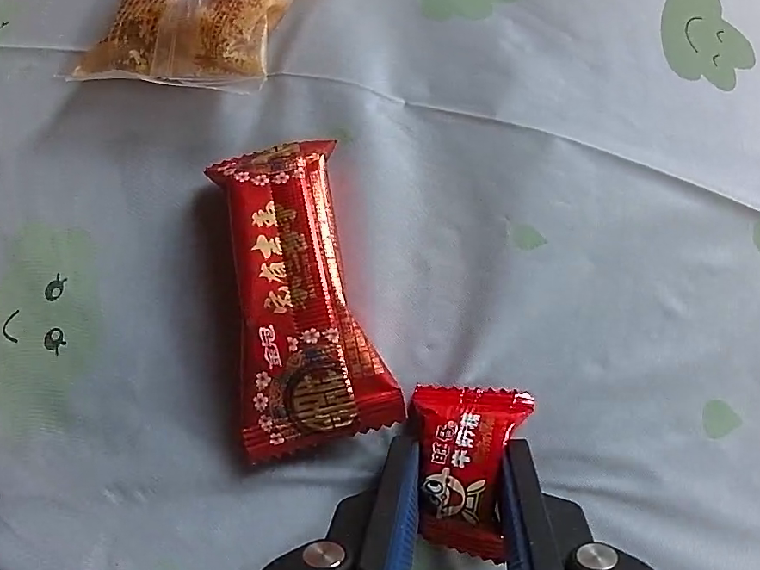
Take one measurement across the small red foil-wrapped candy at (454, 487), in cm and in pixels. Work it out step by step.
Actual span ≈ 3.7 cm
Opposite edges: (443, 547), (475, 387)
Span in pixels = √((475 - 443)² + (547 - 387)²) = 163 px
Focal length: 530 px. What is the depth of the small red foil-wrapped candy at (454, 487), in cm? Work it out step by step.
Depth = focal length × actual span / span in pixels = 530 × 3.7 / 163 = 12.0 cm
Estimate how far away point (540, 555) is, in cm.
7.8
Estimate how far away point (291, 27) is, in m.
0.152
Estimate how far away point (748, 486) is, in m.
0.129
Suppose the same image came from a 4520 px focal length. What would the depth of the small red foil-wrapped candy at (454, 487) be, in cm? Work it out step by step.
Depth = focal length × actual span / span in pixels = 4520 × 3.7 / 163 = 102.6 cm
